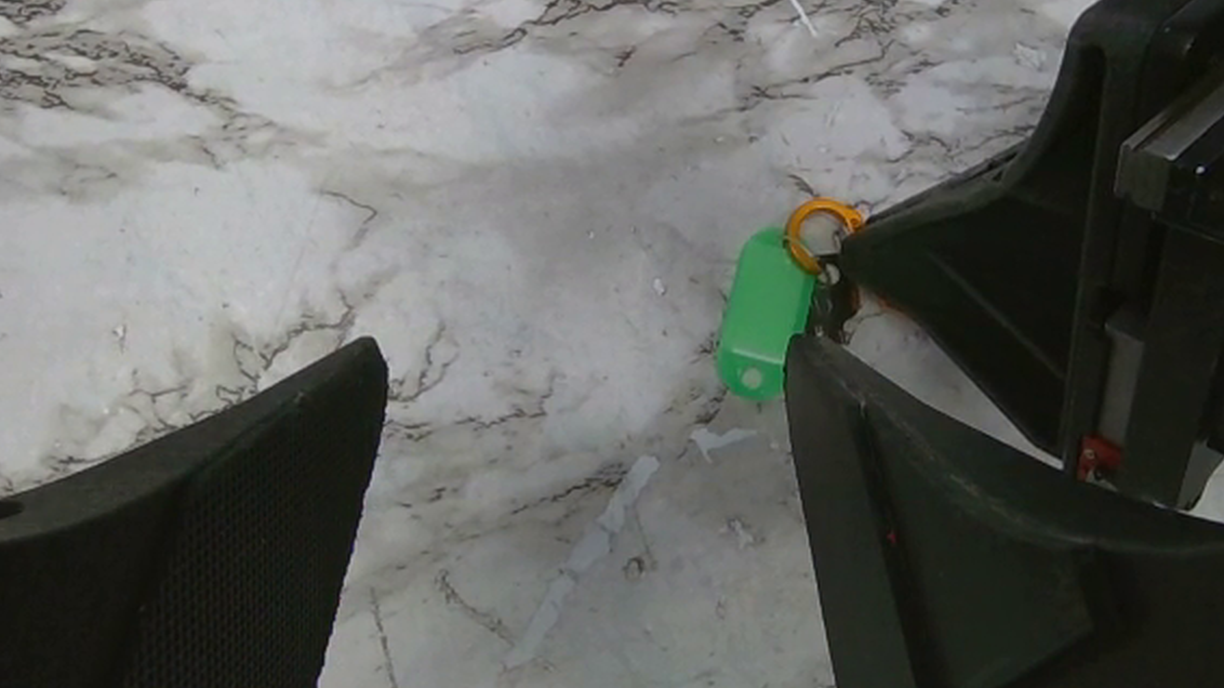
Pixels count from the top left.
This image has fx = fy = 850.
Does moving the orange carabiner to the image centre require decreasing its x-coordinate?
1. yes
2. no
=> 1
To slide the orange carabiner toward the centre of the photo, which side of it should I push, left or right?
1. left
2. right
=> 2
